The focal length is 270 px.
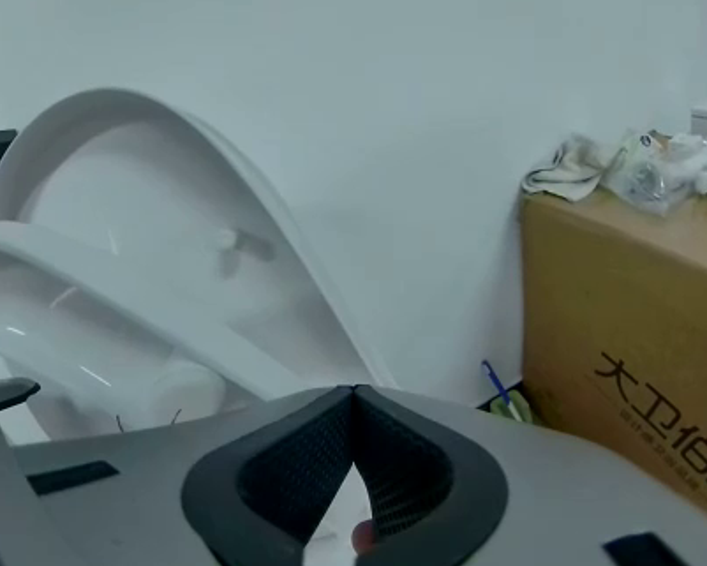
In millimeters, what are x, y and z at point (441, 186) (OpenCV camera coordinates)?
(133, -145, 373)

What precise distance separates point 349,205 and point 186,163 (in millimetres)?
231

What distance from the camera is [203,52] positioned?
0.229 metres

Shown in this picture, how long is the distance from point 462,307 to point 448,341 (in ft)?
0.262

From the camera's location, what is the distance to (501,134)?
0.350 m

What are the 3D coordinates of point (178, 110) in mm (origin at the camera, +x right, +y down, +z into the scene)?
(-106, -101, 124)

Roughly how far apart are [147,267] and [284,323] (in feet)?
0.395

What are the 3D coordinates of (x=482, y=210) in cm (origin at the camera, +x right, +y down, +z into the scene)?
(21.5, -11.8, 40.7)

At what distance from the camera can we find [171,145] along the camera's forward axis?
15.7 cm

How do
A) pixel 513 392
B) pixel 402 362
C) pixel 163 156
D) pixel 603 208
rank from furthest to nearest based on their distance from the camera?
pixel 513 392, pixel 402 362, pixel 603 208, pixel 163 156

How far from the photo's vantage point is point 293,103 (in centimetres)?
28.3

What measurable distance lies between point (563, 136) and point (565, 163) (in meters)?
0.059

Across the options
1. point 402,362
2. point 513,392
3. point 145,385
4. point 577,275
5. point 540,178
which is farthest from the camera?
point 513,392

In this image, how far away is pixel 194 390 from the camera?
20.3 cm

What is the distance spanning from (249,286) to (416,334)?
372mm

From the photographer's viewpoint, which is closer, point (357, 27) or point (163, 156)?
point (163, 156)

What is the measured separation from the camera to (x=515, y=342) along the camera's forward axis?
588mm

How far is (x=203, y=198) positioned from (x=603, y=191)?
55.3 cm

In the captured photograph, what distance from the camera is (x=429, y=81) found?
29.7 centimetres

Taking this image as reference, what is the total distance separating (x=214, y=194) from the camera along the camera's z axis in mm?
170

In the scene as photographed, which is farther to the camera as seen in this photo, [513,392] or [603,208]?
[513,392]

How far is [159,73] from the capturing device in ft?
0.749

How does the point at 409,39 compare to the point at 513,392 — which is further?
the point at 513,392
